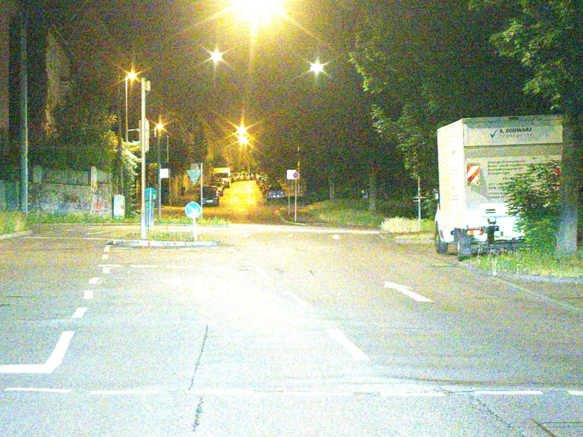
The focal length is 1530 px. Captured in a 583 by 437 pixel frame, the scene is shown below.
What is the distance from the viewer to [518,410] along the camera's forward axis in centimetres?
1070

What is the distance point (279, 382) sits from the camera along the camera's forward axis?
40.5ft

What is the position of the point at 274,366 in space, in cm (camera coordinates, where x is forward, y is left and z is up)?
(1339, 15, -129)

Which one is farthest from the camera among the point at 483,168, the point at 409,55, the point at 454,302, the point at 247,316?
the point at 409,55

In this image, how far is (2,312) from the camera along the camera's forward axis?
18.4 meters

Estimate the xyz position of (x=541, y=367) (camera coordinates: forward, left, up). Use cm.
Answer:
(1364, -223, -132)

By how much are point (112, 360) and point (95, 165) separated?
59.8m

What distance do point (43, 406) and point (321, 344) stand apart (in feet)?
16.5

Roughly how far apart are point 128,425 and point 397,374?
3.42m

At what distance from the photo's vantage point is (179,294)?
21.8m

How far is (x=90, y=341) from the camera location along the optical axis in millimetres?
15176

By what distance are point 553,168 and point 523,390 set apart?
797 inches

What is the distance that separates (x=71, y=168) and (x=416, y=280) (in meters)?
46.1

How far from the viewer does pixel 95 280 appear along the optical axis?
24.4 meters

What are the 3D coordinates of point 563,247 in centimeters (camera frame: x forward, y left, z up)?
(2930, -521, -55)

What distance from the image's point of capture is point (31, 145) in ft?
261

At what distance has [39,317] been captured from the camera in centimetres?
1790

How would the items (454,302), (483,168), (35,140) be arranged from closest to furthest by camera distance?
(454,302)
(483,168)
(35,140)

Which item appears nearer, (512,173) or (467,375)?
(467,375)

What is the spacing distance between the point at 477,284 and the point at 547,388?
13.6 m

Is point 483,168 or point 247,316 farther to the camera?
point 483,168

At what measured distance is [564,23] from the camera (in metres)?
27.9
